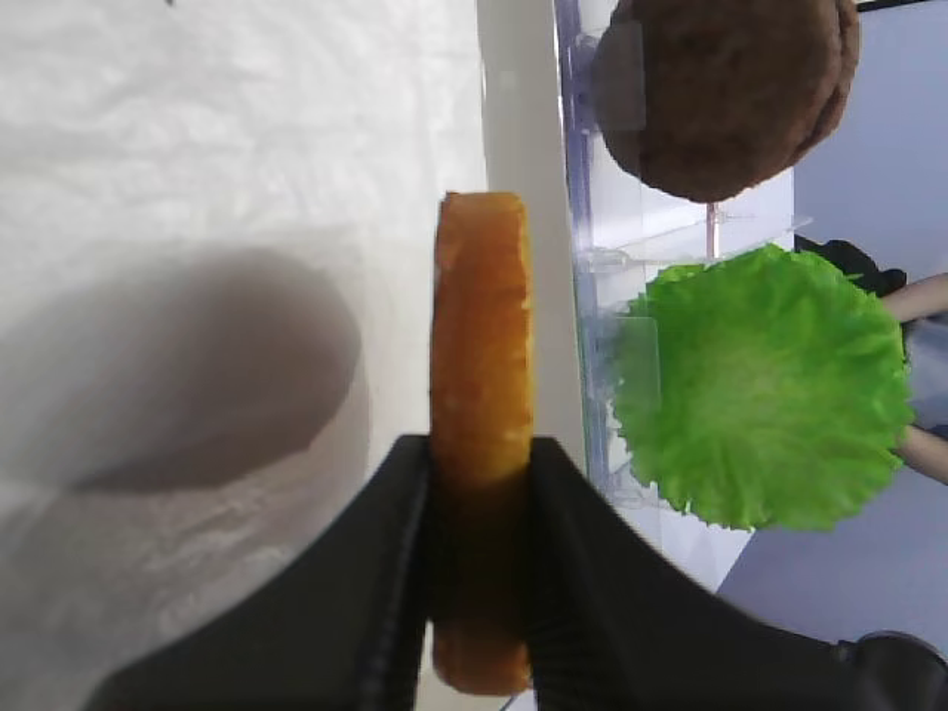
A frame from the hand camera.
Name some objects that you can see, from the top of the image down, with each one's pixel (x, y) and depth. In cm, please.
brown toy patty: [738, 91]; 25.4 cm
clear plastic container: [625, 231]; 32.7 cm
green toy lettuce: [785, 388]; 29.3 cm

